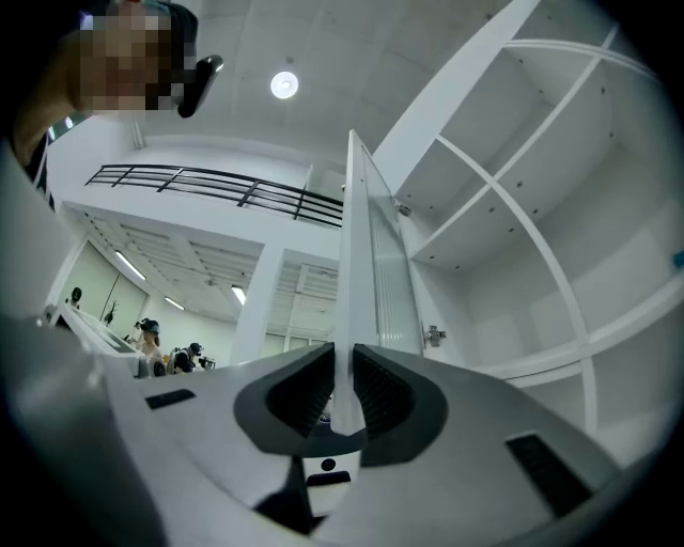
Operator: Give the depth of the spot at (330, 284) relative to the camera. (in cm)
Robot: 266.2 centimetres
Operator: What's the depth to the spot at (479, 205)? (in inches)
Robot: 10.5 inches
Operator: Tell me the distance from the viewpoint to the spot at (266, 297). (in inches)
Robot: 53.6 inches
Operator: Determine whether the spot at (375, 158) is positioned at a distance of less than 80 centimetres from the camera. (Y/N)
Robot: N
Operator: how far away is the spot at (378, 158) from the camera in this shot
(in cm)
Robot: 171.3 centimetres
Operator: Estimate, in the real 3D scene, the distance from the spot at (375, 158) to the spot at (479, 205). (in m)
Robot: 2.032 metres
